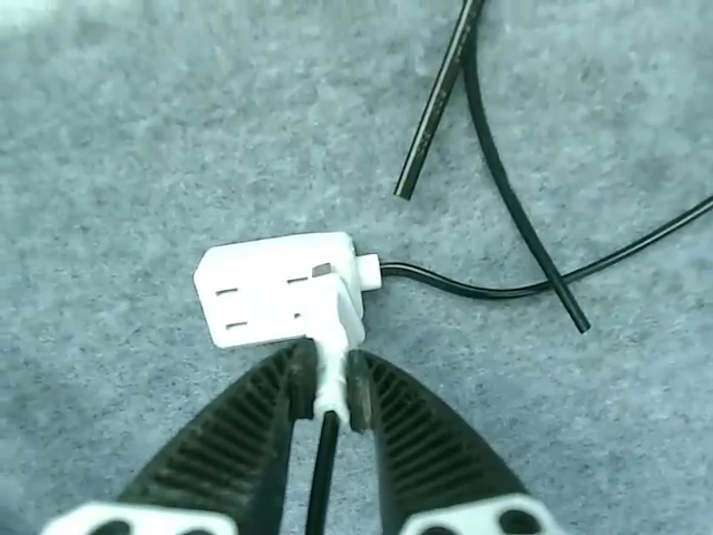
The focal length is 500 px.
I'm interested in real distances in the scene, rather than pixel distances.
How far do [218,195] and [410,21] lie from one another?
76 mm

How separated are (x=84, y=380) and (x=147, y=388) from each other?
2.3 centimetres

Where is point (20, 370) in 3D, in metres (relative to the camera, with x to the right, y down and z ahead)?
(-0.129, 0.038, 0.186)

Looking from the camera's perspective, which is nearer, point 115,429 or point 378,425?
point 378,425

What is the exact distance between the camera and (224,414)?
9.8cm

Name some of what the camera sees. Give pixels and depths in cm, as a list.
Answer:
- white two-prong plug [337, 318]: 13.8 cm
- black rod [437, 100]: 13.9 cm
- white outlet block [259, 292]: 15.3 cm

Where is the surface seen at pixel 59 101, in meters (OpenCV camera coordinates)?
(-0.090, -0.048, 0.146)

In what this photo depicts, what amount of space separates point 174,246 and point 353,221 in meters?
0.060

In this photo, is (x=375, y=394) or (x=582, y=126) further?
(x=582, y=126)

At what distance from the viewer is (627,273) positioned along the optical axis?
6.78 inches

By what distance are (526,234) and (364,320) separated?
6.2 centimetres

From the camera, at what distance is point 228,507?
0.077 metres

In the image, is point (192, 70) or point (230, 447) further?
point (192, 70)

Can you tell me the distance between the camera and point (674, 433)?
7.98 inches

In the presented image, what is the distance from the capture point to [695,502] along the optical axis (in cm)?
21.9

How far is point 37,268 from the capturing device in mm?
168

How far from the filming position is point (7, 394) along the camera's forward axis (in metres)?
0.190

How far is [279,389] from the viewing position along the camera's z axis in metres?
0.109
